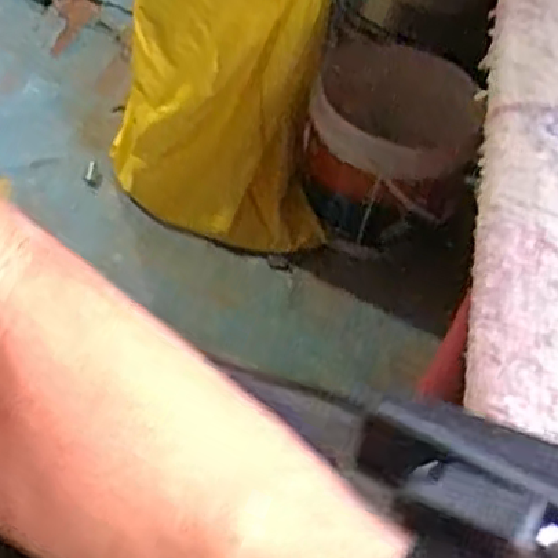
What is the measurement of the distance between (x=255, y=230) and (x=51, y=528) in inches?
32.15

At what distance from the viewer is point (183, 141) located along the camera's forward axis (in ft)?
3.222

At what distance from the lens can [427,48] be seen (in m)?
1.092

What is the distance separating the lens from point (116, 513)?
0.222 metres

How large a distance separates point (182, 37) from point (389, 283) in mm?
395

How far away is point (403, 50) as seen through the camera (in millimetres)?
1128

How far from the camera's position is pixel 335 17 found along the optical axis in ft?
4.069

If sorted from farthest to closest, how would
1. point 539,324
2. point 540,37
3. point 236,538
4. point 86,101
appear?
point 86,101 > point 540,37 > point 539,324 > point 236,538

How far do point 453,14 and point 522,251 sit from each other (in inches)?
28.00

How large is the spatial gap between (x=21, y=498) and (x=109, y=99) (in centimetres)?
98.9

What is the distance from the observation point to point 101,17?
1284 mm

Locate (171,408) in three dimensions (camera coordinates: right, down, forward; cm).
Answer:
(-3.0, 3.6, 23.1)

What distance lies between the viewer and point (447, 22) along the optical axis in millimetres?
1048

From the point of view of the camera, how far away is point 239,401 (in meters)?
0.246

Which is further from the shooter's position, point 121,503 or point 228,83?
point 228,83

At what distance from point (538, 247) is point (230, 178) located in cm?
64.4

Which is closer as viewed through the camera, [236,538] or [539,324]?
[236,538]

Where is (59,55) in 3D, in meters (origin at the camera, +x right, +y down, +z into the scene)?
(-0.325, -0.331, 1.229)

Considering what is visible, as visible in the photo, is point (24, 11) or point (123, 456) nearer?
point (123, 456)

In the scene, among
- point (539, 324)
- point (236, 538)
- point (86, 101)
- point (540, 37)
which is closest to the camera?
point (236, 538)

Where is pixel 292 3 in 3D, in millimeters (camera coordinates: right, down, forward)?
(13, -282, 874)

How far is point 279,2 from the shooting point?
2.861 feet

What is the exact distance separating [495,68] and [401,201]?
49.2cm
